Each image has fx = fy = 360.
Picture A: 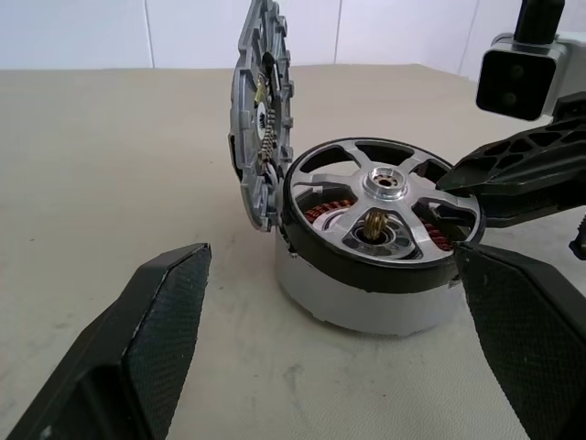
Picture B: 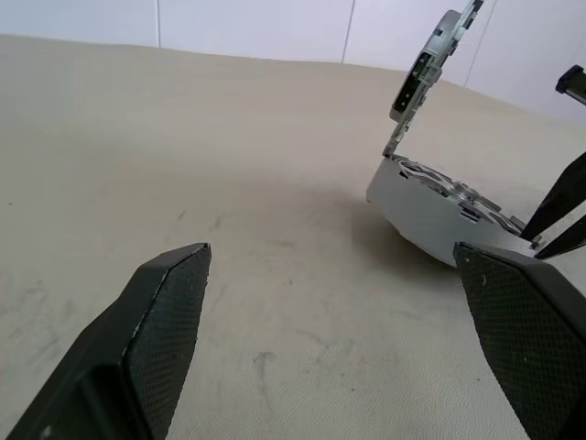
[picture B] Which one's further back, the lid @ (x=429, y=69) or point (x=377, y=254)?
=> Point (x=377, y=254)
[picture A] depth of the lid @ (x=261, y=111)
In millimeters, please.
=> Roughly 137mm
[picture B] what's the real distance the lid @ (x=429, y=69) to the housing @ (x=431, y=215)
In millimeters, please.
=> Roughly 71mm
